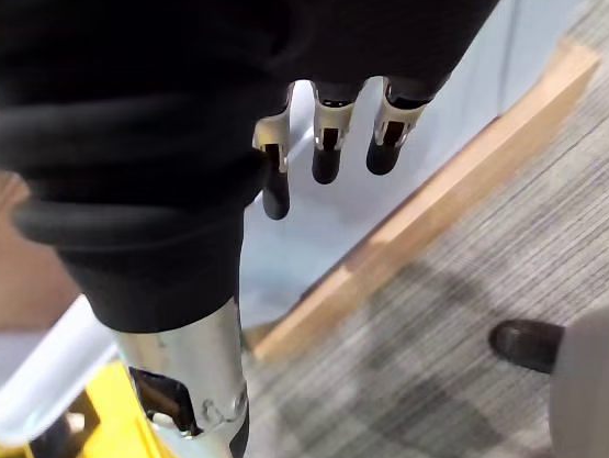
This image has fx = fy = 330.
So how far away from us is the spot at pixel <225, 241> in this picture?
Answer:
The spot at pixel <225, 241> sits 65 mm from the camera.
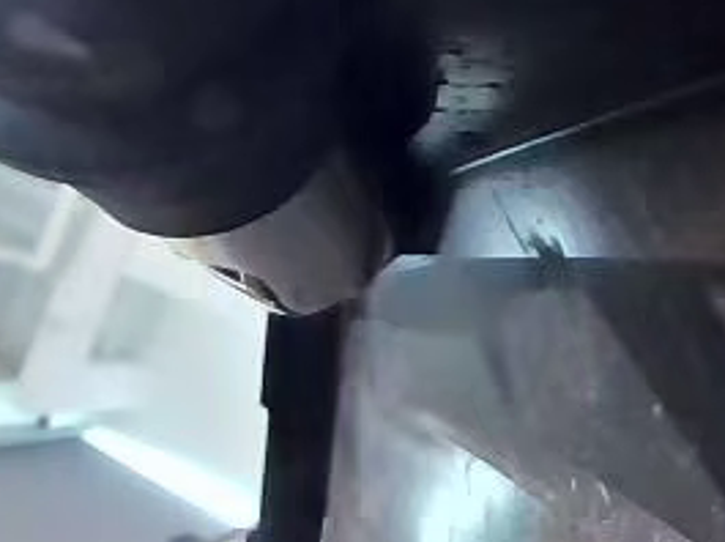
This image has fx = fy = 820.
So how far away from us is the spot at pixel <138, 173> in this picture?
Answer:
The spot at pixel <138, 173> sits 72 mm from the camera.
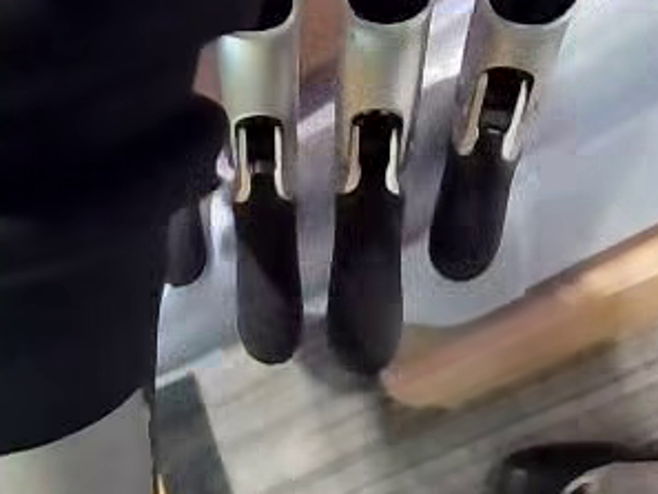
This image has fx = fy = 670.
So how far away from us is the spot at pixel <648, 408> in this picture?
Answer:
The spot at pixel <648, 408> sits 543 mm from the camera.
